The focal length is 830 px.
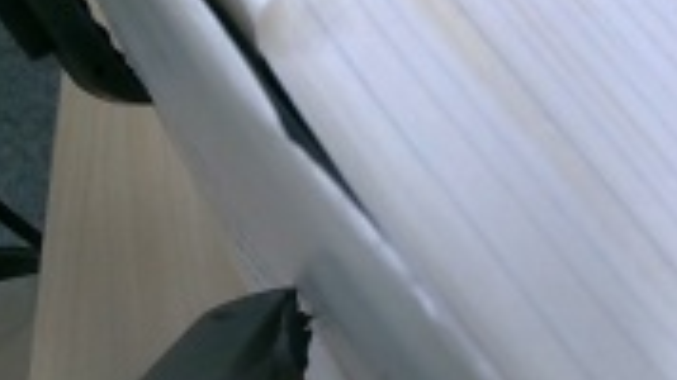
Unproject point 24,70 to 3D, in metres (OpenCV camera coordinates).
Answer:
(-0.452, -0.171, 1.357)

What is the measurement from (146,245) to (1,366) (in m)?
0.12

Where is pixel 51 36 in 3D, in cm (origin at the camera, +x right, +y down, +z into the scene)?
(-5.6, -3.0, 18.3)

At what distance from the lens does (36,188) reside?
1.22 m

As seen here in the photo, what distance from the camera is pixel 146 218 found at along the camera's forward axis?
32.1cm

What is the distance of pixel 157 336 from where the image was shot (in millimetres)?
291

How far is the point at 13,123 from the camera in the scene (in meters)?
1.30

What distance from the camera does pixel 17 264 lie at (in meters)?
0.49

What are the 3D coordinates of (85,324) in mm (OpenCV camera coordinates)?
(-84, 47, 298)

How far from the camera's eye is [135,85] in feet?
0.61

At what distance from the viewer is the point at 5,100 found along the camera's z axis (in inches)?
52.36

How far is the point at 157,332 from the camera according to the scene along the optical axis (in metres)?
0.29

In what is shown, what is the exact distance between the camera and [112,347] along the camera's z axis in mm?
292
